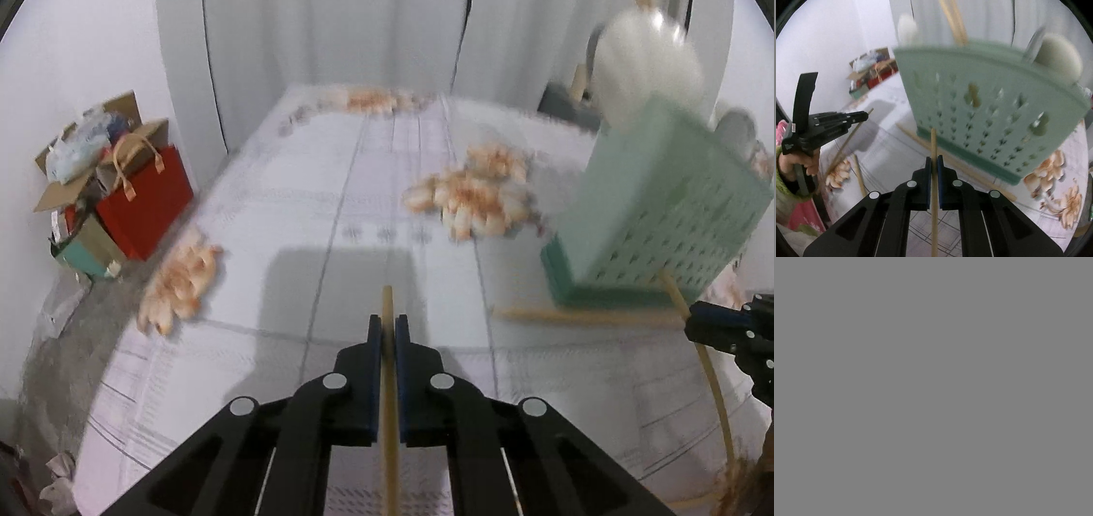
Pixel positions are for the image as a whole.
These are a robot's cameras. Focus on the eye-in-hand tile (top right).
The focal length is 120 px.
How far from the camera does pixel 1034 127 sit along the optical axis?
6.8cm

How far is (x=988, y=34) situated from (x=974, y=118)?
42.42 inches

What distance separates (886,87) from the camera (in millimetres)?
343

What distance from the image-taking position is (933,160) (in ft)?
0.380

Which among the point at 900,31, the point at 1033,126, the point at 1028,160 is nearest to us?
the point at 1033,126

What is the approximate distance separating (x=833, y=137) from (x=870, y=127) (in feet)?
0.360

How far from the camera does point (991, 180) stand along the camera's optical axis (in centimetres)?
14.2

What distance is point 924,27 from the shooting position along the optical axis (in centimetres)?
92.4

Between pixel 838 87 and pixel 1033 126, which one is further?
pixel 838 87

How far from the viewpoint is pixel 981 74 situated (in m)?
0.072

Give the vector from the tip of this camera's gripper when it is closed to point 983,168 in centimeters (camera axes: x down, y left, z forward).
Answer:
(1.6, -6.8, 2.2)

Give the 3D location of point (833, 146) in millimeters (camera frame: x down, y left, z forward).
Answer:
(37, 236, 214)

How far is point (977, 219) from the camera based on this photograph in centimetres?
4.6

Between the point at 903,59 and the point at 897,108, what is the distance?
168 mm

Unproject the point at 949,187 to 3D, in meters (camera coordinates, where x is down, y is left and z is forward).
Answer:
(0.039, -0.012, 0.077)

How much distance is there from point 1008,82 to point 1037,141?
5.5 centimetres

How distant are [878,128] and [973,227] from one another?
0.764 ft

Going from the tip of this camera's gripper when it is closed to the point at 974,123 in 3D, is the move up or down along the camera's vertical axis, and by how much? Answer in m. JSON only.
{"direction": "up", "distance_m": 0.043}

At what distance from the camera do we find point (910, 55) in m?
0.096

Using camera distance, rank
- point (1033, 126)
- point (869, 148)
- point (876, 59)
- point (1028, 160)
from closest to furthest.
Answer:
point (1033, 126) → point (1028, 160) → point (869, 148) → point (876, 59)

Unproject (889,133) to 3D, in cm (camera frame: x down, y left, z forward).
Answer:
(0.5, 8.1, 21.8)

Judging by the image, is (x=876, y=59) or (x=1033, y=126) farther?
(x=876, y=59)

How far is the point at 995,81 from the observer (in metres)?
0.069

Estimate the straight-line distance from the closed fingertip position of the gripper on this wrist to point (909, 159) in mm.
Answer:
62

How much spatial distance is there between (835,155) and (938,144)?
22.2 centimetres

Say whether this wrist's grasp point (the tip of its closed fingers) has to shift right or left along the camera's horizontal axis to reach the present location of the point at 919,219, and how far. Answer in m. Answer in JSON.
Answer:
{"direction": "left", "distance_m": 0.018}

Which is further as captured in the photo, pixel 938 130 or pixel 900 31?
pixel 900 31
